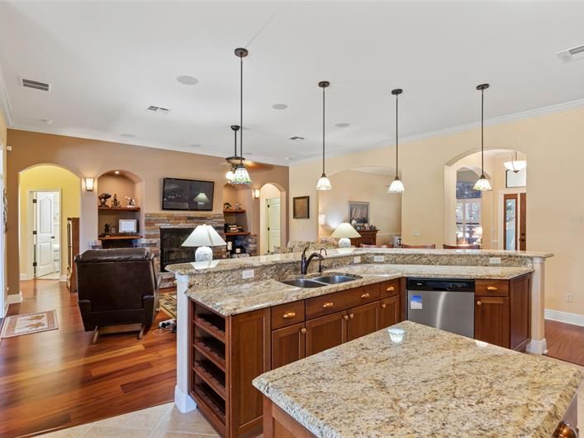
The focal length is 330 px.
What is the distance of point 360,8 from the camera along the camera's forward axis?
8.13ft

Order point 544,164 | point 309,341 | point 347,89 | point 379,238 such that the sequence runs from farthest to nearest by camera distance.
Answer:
point 379,238, point 544,164, point 347,89, point 309,341

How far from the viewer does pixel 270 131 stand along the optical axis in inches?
232

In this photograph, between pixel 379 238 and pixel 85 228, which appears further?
pixel 379 238

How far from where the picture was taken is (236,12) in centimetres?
249

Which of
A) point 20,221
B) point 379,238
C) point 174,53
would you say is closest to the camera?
point 174,53

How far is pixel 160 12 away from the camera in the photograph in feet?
8.10

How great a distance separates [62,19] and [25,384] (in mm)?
3020

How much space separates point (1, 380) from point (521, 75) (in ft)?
19.3

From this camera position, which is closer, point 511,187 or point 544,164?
point 544,164

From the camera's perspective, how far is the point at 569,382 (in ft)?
3.53

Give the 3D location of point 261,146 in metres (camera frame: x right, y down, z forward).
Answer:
(-0.65, -1.54, 7.04)

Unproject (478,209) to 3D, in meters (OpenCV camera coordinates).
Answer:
(5.18, -0.26, 9.47)

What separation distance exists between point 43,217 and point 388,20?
8266 millimetres

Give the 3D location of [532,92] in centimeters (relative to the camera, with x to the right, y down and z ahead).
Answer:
(292, -154, 415)

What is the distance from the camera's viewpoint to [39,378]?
2.84 m

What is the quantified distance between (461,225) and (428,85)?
697 centimetres

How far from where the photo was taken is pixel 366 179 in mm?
10860

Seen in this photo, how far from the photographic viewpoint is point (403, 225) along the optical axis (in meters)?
6.44

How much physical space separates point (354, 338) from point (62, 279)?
7233mm

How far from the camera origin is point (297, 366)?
1150 millimetres

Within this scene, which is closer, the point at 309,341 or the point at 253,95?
the point at 309,341

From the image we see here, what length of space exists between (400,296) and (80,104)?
15.3 ft
